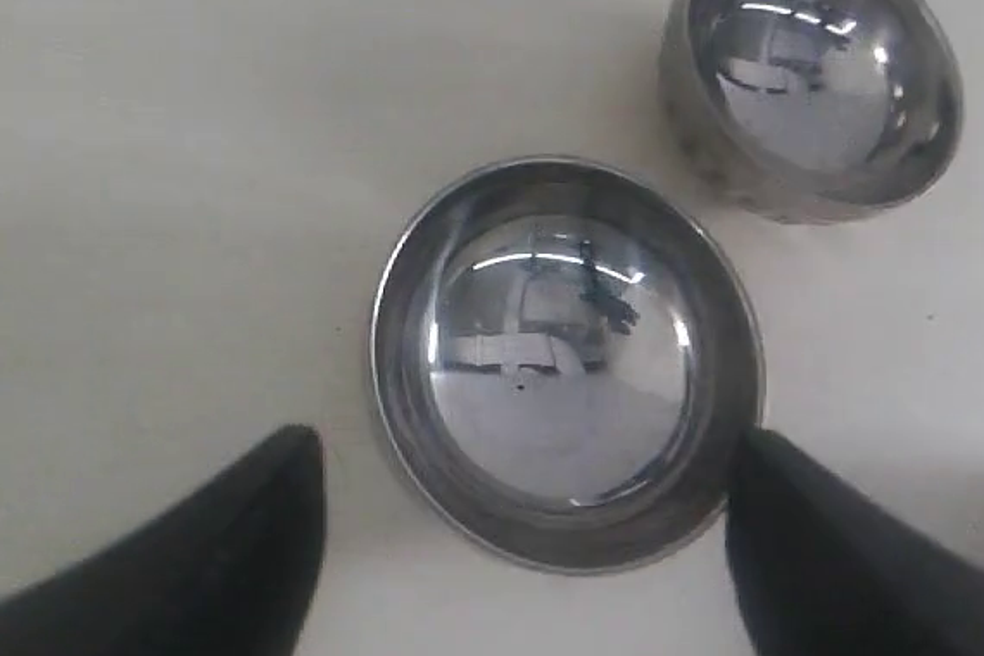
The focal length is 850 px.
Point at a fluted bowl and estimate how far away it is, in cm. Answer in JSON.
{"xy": [810, 75], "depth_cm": 37.7}
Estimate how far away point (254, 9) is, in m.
0.349
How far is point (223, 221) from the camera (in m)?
0.318
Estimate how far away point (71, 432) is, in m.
0.281
